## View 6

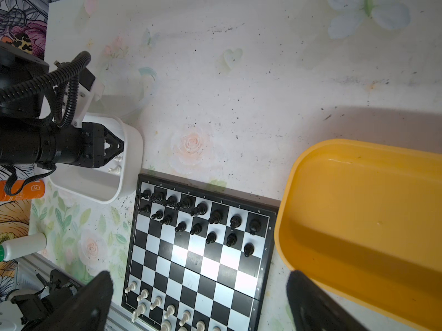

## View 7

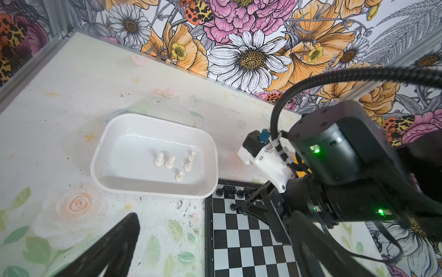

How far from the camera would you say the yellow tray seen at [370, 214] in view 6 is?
27.2 centimeters
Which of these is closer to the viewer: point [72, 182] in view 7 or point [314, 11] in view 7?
point [72, 182] in view 7
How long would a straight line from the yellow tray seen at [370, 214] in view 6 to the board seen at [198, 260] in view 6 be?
26.8 centimeters
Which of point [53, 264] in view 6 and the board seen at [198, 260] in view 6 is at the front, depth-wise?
the board seen at [198, 260] in view 6
